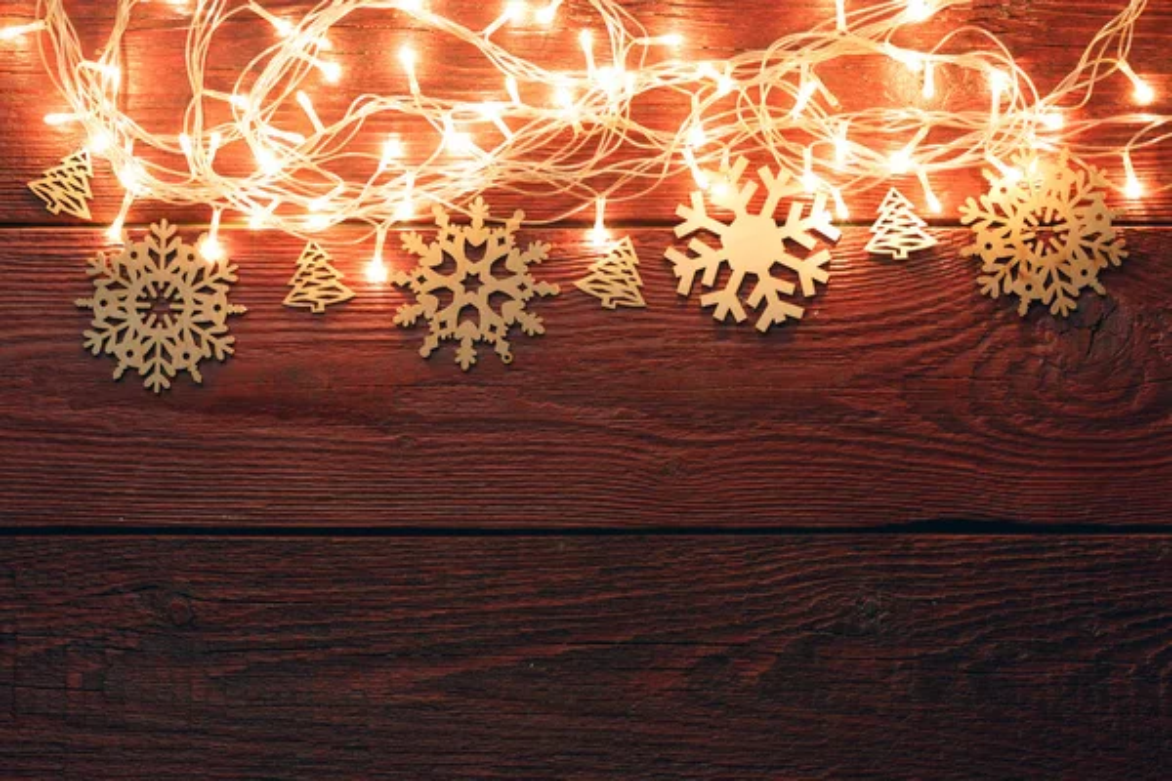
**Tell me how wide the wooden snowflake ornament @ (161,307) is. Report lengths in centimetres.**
6.9cm

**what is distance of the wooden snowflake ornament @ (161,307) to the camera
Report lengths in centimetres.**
81.7cm

